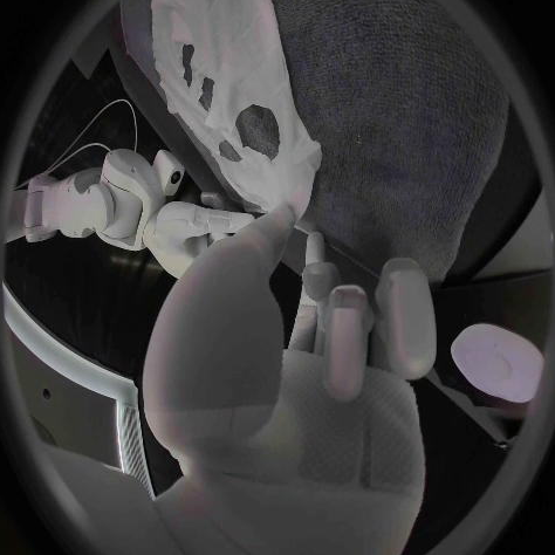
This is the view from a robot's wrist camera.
Compare the depth of the spot at pixel column 267, row 124 and the spot at pixel column 334, row 234. Which is farther? Return JSON.
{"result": "spot at pixel column 334, row 234"}

What's the distance from my viewpoint to the spot at pixel column 293, row 163? (Unit: metres) Return JSON.
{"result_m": 0.089}

As seen in the photo, which lies farther from the camera: the spot at pixel column 279, row 166 or the spot at pixel column 312, row 224? Return JSON.
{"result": "spot at pixel column 312, row 224"}

Between the spot at pixel column 268, row 156 and the spot at pixel column 206, row 135, which is nearer the lens? Return JSON.
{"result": "spot at pixel column 268, row 156"}

what is distance between the spot at pixel column 312, row 224 and the spot at pixel column 293, row 163
(Unit: metres) Return JSON.
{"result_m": 0.054}

